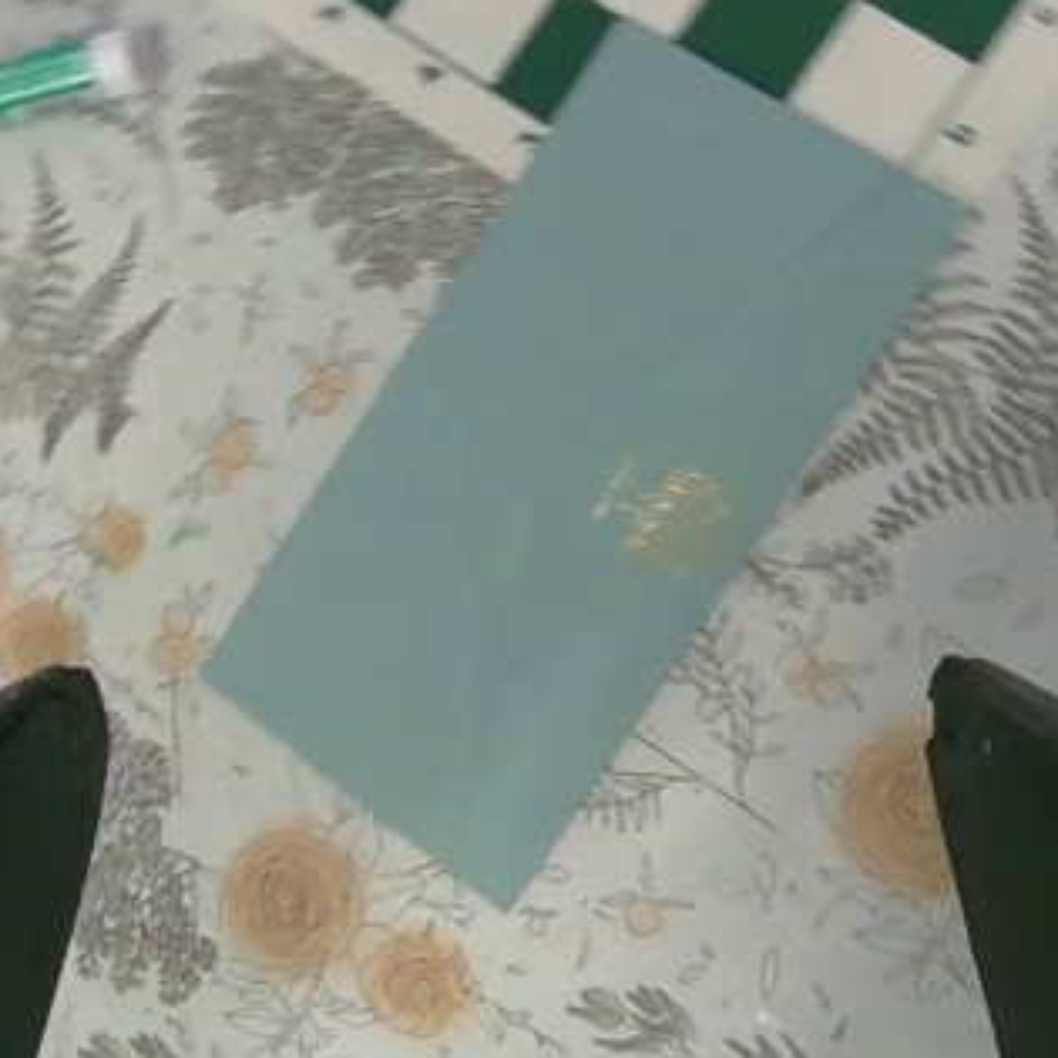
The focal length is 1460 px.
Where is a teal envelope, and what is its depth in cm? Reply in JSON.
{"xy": [690, 280], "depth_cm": 39.0}
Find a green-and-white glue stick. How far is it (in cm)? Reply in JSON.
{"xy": [85, 68], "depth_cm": 42.6}
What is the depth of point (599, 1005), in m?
0.376
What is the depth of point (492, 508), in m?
0.397
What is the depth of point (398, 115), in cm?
41.6
